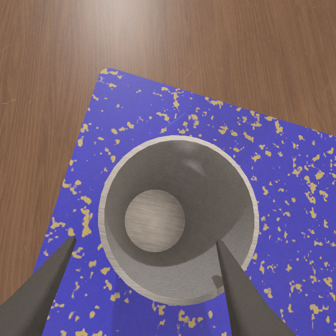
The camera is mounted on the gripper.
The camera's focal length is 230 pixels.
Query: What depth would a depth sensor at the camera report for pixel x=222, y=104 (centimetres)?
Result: approximately 27.0 centimetres
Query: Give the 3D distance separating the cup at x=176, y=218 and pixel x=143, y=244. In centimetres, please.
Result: approximately 3.9 centimetres
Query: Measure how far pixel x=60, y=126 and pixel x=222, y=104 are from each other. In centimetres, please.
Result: approximately 17.8 centimetres
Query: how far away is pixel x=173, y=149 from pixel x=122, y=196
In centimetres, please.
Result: approximately 5.3 centimetres
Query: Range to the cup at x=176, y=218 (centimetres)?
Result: approximately 22.0 centimetres
